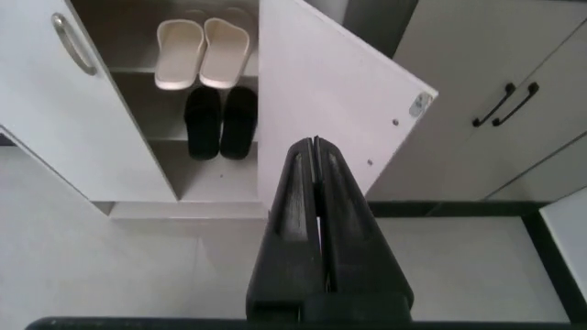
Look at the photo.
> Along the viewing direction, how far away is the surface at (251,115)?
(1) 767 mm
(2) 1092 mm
(1)
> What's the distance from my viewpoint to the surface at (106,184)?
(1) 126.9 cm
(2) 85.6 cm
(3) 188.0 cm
(2)
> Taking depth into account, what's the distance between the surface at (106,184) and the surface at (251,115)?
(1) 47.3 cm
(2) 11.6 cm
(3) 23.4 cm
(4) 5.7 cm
(1)
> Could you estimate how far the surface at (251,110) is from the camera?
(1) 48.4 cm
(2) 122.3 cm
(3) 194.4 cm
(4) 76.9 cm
(4)
